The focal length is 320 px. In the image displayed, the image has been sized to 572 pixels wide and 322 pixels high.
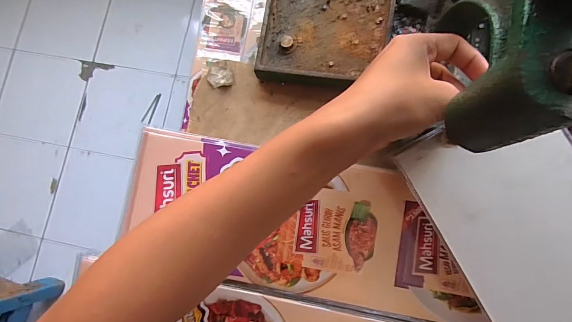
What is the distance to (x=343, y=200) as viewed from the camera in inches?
12.04

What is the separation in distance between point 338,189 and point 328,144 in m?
0.111

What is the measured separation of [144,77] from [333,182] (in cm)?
106.3

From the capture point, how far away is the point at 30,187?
145.4 cm

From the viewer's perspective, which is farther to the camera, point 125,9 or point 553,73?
point 125,9

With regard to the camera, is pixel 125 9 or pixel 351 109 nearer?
pixel 351 109

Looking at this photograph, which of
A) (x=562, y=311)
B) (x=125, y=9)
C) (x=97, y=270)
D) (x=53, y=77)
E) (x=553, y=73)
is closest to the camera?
(x=553, y=73)

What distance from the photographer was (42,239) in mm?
1167

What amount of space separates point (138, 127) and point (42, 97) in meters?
0.569

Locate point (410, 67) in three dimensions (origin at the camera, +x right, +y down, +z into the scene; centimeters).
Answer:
(8.6, -6.4, 22.2)

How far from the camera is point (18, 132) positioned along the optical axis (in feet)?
4.450

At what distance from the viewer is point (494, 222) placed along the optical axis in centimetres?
24.5

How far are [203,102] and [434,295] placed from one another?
296mm

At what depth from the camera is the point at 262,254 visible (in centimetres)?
30.8

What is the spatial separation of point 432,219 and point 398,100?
104mm

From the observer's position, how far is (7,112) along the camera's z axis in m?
1.312

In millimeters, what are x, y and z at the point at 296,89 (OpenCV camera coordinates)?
(12, -77, 348)

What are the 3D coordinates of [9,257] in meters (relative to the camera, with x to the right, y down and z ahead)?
(-0.993, 0.347, 1.151)

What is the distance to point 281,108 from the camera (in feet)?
1.127

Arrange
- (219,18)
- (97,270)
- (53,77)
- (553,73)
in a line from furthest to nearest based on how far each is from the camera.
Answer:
(53,77), (219,18), (97,270), (553,73)

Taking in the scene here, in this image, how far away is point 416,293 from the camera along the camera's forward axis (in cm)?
29.2

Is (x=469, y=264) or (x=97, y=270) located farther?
(x=469, y=264)

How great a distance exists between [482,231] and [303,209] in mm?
148
